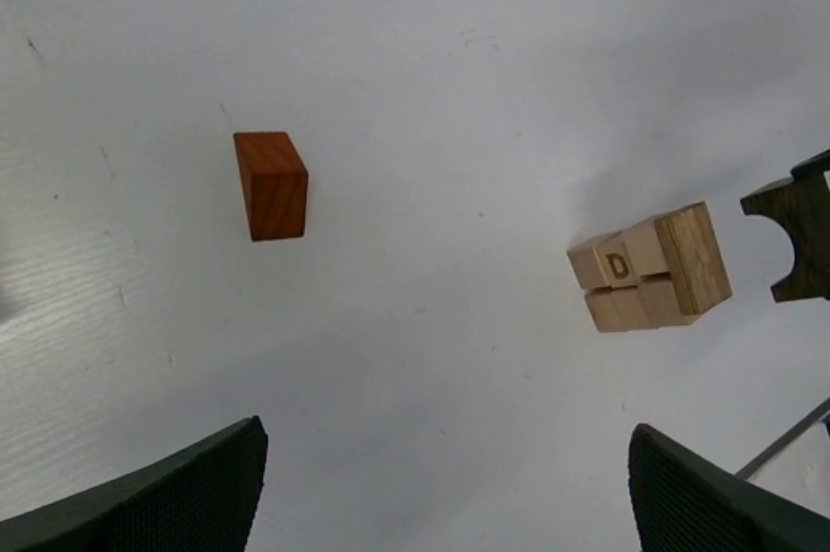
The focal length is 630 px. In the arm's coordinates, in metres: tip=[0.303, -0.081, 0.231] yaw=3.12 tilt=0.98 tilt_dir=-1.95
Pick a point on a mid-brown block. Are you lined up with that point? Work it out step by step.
Mid-brown block: at (275, 178)
Where the gripper would land if lowered straight down: (272, 390)
Offset right in the picture ~ -0.005 m
Offset up in the picture ~ 0.110 m
Picture right, in the arm's axes = (cos(yaw), sin(yaw)) = (cos(3.12), sin(3.12)) = (-1.000, 0.022)
Picture up, in the arm's axes = (-sin(yaw), cos(yaw)) = (-0.022, -1.000)
Move = offset right * picture right + offset up * picture up = -0.005 * (-1.000, 0.022) + 0.110 * (-0.022, -1.000) = (0.003, -0.110) m
Target = tip + move = (0.303, -0.081) + (0.003, -0.110) = (0.306, -0.191) m
Distance to move = sqrt(0.003**2 + (-0.110)**2) = 0.110 m
Lined up (within 0.02 m)? 0.110 >= 0.02, so no
